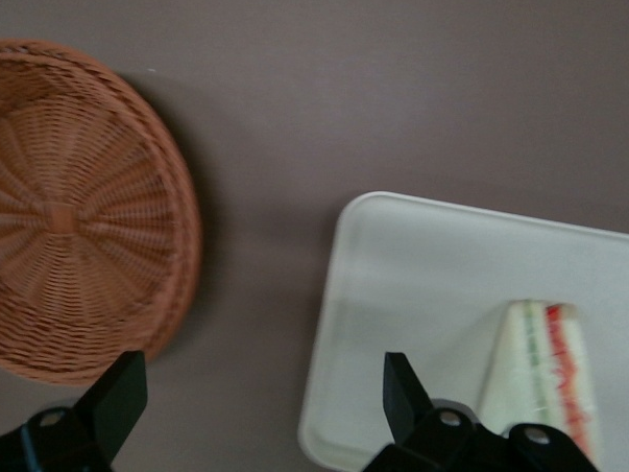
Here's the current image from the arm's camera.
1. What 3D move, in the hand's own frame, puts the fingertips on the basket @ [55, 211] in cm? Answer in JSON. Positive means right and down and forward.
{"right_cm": -21.3, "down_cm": -3.1, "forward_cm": 22.2}
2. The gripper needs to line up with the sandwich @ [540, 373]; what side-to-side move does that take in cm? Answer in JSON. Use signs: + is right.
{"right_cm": 19.9}
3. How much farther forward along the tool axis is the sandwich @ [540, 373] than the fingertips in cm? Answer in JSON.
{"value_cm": 13.2}
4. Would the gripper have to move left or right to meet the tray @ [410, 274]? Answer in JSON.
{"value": "right"}
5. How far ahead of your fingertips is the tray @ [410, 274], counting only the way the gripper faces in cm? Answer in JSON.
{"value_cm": 17.9}
